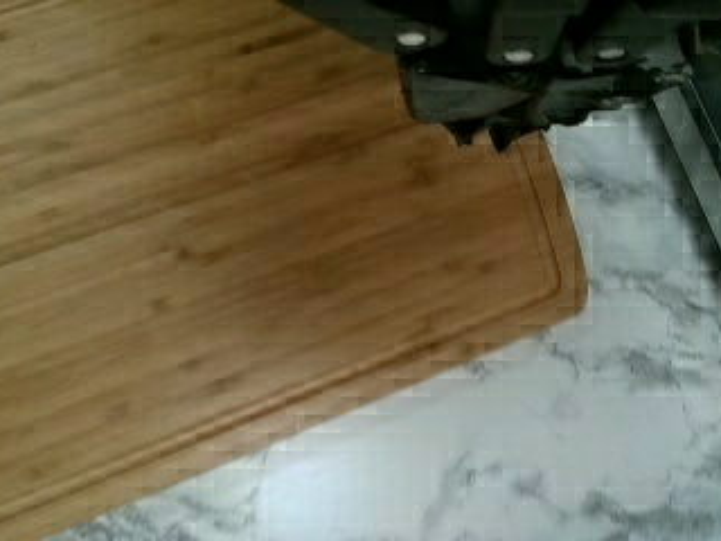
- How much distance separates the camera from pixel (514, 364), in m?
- Around 0.396 metres.
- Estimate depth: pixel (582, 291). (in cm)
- Around 39.5 centimetres.
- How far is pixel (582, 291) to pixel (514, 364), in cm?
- Around 5.6 centimetres.
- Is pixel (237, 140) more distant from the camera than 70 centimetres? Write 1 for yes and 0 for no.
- 0
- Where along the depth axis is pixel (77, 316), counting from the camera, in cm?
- Around 36.3 centimetres.
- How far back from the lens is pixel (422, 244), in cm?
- Around 38.9 centimetres.
